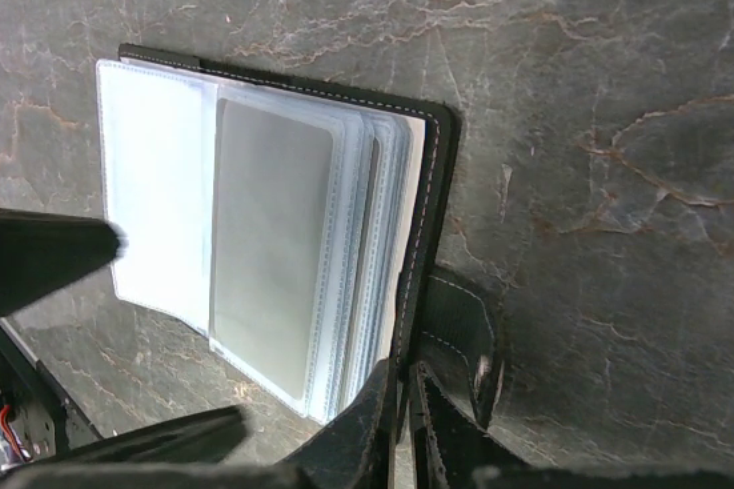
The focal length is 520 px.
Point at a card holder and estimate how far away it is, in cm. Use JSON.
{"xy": [276, 201], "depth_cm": 15.7}
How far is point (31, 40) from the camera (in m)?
0.27
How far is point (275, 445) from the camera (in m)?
0.21
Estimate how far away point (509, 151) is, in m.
0.12
